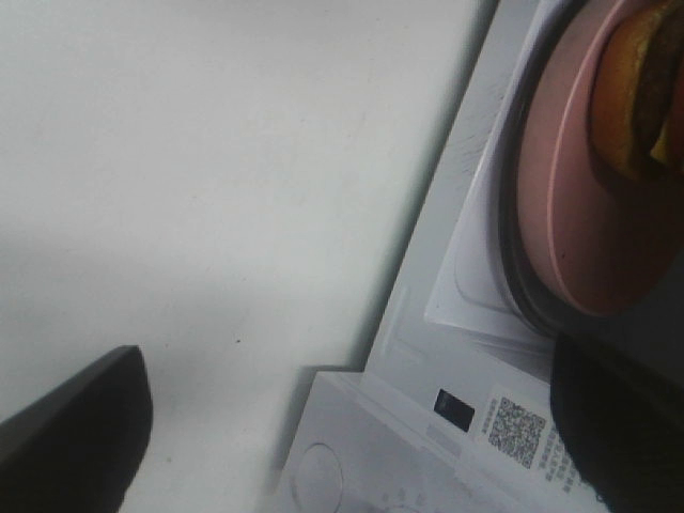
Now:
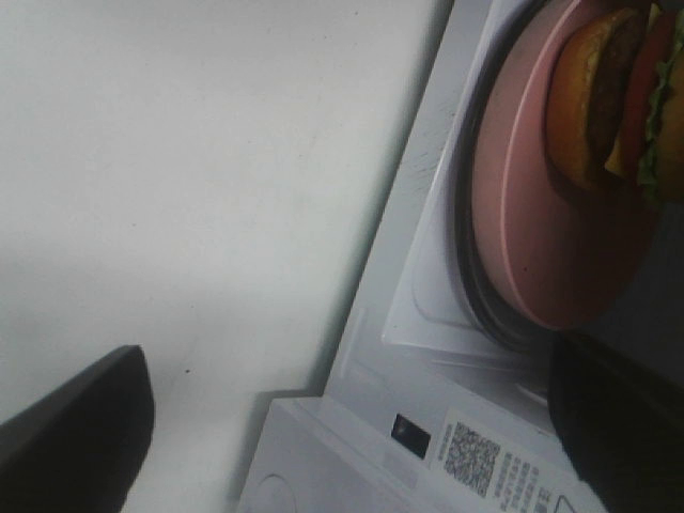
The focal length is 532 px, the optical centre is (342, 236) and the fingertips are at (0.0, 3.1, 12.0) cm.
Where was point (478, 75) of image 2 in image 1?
[527, 59]
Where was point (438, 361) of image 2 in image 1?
[480, 342]
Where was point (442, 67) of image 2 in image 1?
[492, 51]
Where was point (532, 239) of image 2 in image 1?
[572, 227]
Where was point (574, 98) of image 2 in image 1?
[622, 85]
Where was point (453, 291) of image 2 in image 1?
[493, 275]
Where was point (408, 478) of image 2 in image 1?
[453, 450]
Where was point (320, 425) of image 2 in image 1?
[364, 398]
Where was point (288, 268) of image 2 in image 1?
[334, 247]
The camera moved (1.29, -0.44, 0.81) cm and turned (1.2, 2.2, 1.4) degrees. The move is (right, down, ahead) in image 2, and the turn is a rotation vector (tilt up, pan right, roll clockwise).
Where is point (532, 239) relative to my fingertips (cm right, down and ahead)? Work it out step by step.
In image 1: (572, 227)
Lens distortion: small
Without the rotation = (572, 227) rotated by (-1.2, -2.2, -1.4) degrees = (548, 233)
Parallax in x = 548 - 532 = 16 px
Pixels from centre = 548 - 342 = 206 px
Depth = (focal length * move right - pixels from centre * move ahead) / parallax = (532 * 1.29 - 206 * 0.81) / 16 = (686.28 - 166.86) / 16 = 519.42 / 16 = 32.5 cm
Right of the camera = (x - centre x) * depth / focal length = (532 - 342) * 32.5 / 532 = 11.6 cm
Down from the camera = (y - centre y) * depth / focal length = (239 - 236) * 32.5 / 532 = 0.2 cm
Offset = (right, down, depth) - fingertips = (11.6, 0.2, 32.5) - (0.0, 3.1, 12.0) = (11.6, -2.9, 20.5) cm
Would the fingertips close on that exact spot? no
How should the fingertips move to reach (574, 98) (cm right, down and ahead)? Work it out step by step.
In image 1: (622, 85)
Lens distortion: small
Without the rotation = (622, 85) rotated by (-1.2, -2.2, -1.4) degrees = (591, 93)
Parallax in x = 591 - 574 = 17 px
Pixels from centre = 591 - 342 = 249 px
Depth = (focal length * move right - pixels from centre * move ahead) / parallax = (532 * 1.29 - 249 * 0.81) / 17 = (686.28 - 201.69) / 17 = 484.59 / 17 = 28.5 cm
Right of the camera: about 12.3 cm
Down from the camera: about -7.3 cm
Offset = (right, down, depth) - fingertips = (12.3, -7.3, 28.5) - (0.0, 3.1, 12.0) = (12.3, -10.4, 16.5) cm
Would the fingertips close on that exact spot? no
